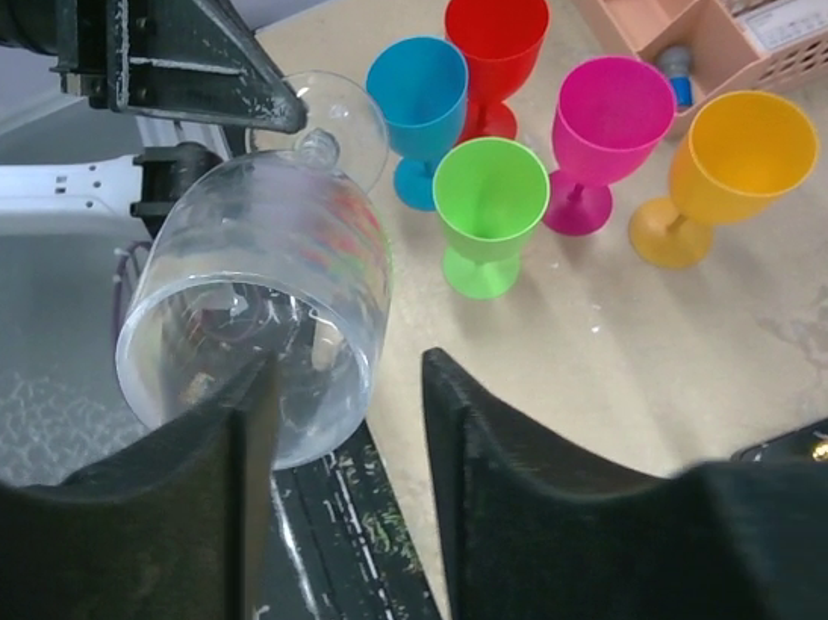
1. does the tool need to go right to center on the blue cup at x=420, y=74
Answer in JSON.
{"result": true}
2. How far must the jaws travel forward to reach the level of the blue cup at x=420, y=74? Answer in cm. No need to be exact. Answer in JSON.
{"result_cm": 38}
